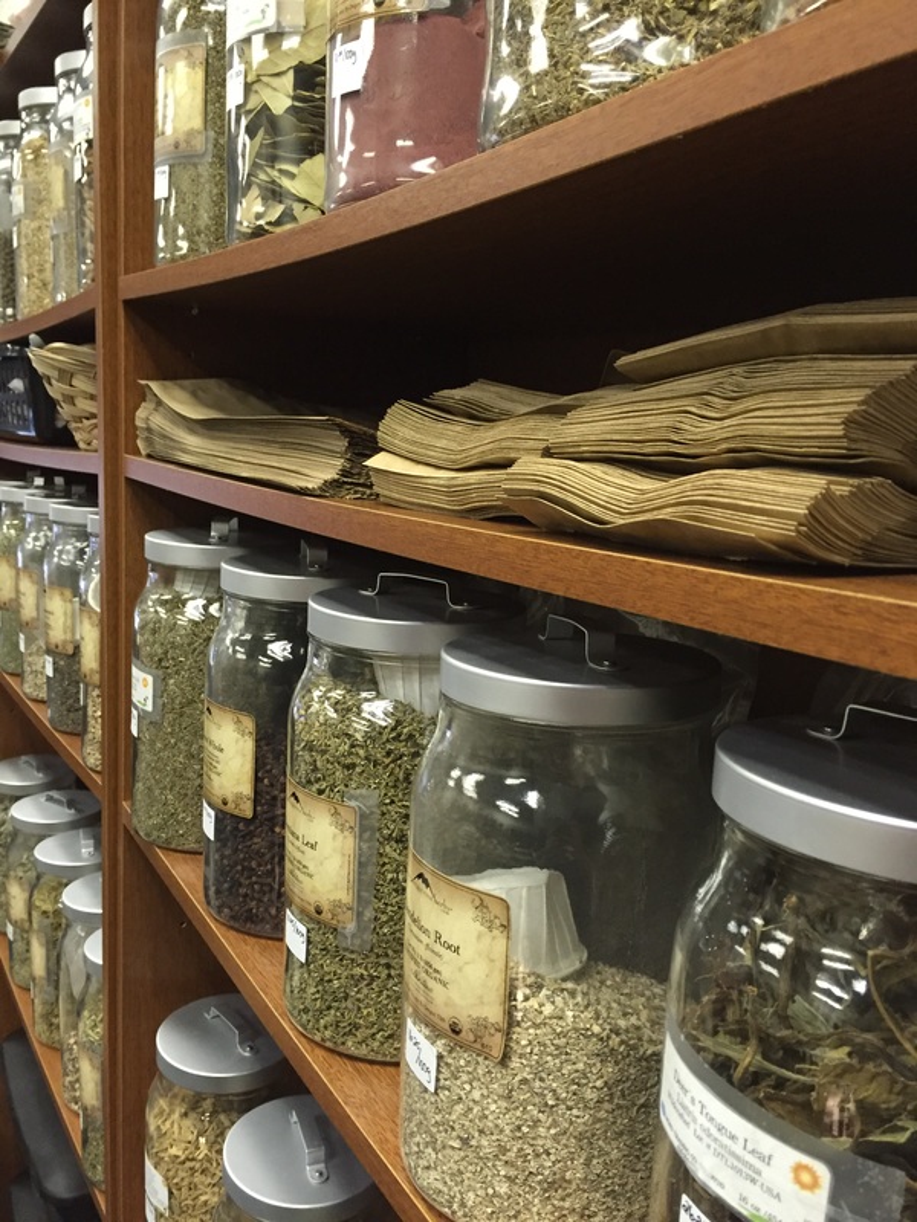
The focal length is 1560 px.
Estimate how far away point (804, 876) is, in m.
0.580
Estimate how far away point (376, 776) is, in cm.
81.1
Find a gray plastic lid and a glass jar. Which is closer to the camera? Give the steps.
Gray plastic lid: pixel (581, 677), depth ≈ 69.6 cm
Glass jar: pixel (358, 802), depth ≈ 81.3 cm
Depths: 69.6 < 81.3
Closer: gray plastic lid
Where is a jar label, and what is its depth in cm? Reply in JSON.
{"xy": [457, 958], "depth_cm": 68.9}
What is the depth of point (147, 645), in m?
1.121
